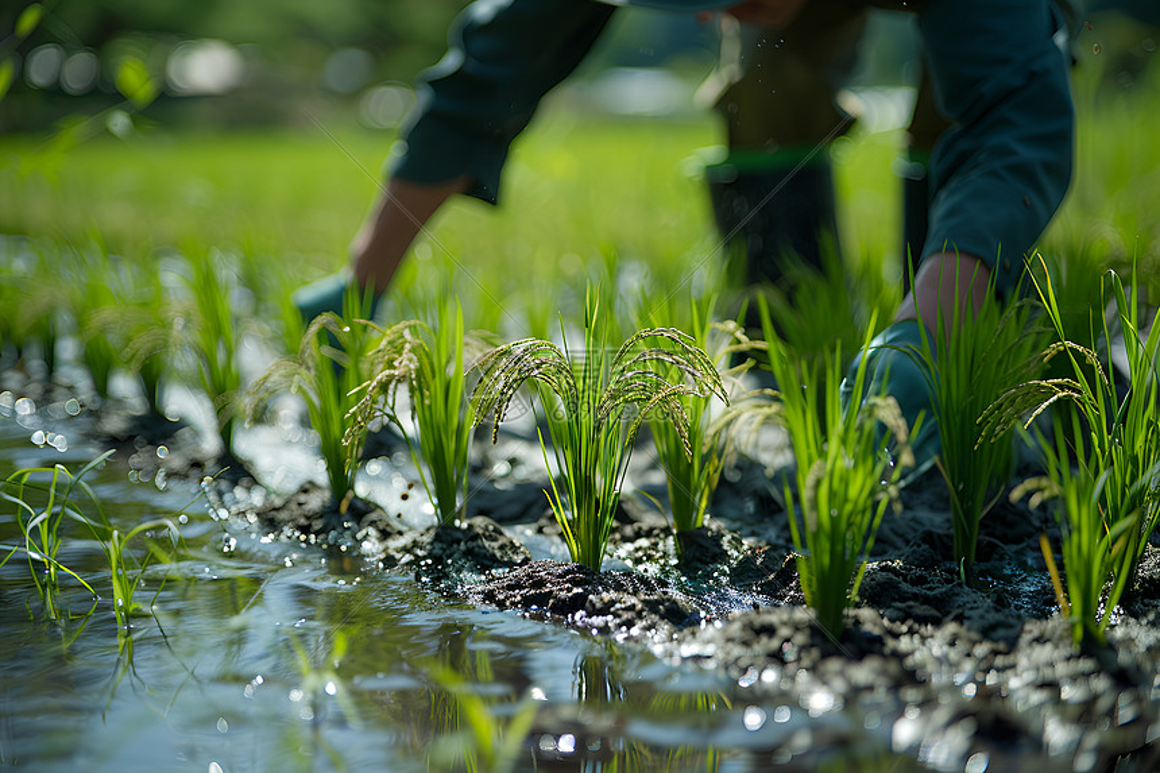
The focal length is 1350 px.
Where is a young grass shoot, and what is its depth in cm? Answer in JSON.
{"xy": [834, 475], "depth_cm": 126.5}
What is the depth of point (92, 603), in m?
1.43
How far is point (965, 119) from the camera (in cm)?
172.2
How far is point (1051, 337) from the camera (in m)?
1.62
